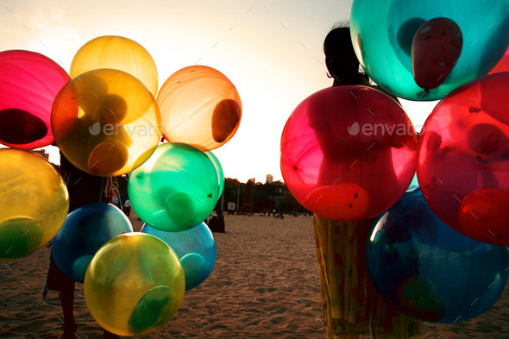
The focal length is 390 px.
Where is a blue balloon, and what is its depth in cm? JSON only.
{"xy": [86, 236], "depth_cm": 157.1}
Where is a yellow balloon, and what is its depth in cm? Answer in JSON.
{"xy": [106, 122], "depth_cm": 123.9}
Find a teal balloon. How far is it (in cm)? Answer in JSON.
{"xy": [174, 187], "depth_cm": 148.3}
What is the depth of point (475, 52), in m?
1.188
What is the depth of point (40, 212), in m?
1.298
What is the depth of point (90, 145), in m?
1.252
